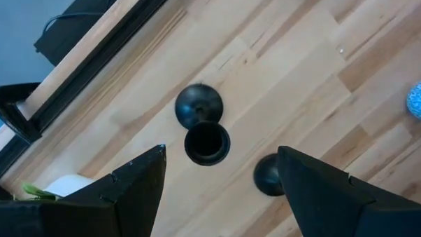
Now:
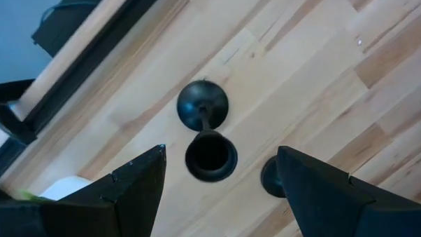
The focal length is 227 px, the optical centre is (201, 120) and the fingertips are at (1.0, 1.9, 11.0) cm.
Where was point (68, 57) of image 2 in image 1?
[74, 61]
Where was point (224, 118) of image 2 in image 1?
[219, 118]
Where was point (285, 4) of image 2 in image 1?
[274, 16]
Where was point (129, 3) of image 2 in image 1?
[131, 15]
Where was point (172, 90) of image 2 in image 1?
[170, 93]
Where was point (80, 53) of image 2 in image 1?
[85, 58]
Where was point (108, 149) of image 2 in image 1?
[108, 148]
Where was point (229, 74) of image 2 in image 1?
[224, 79]
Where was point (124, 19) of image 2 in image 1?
[126, 29]
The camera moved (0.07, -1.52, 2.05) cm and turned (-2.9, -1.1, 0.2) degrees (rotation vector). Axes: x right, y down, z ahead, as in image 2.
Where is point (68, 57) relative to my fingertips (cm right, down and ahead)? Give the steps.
In image 1: (74, 61)
Lens distortion: small, but the parallax is too slight for a reliable depth
Estimated depth ≈ 27.4 cm
Right of the camera = (x - centre x) × depth / focal length = (68 - 201) × 27.4 / 227 = -16.1 cm
Down from the camera = (y - centre y) × depth / focal length = (57 - 120) × 27.4 / 227 = -7.6 cm
Offset = (right, down, depth) - fingertips = (-16.1, -7.6, 27.4) - (1.0, 1.9, 11.0) = (-17.1, -9.5, 16.4) cm
Between the fingers? no
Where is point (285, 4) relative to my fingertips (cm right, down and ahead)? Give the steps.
In image 1: (274, 16)
Lens distortion: small
Corrected for the turn = (274, 16) rotated by (2.9, 1.1, -0.2) degrees = (280, 1)
Disparity in x = 280 - 285 = -5 px, too small to triangulate
Estimated depth ≈ 27.8 cm
Right of the camera = (x - centre x) × depth / focal length = (285 - 201) × 27.8 / 227 = 10.3 cm
Down from the camera = (y - centre y) × depth / focal length = (4 - 120) × 27.8 / 227 = -14.2 cm
Offset = (right, down, depth) - fingertips = (10.3, -14.2, 27.8) - (1.0, 1.9, 11.0) = (9.3, -16.1, 16.8) cm
Between the fingers? no
